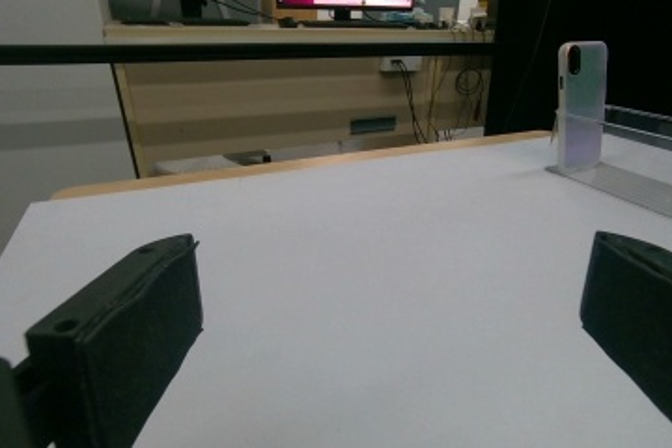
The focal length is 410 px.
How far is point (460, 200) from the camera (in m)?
0.41
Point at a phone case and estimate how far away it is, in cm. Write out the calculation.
Position in the image: (581, 71)
Endpoints: (580, 169), (583, 42)
Size in pixels = √((583 − 580)² + (169 − 42)²) = 127 px
Physical size ≈ 14.6 cm
Distance from the camera = focal length × physical size / size in pixels = 410 × 14.6 / 127 = 47.1 cm
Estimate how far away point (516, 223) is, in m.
0.37
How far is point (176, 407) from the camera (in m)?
0.19
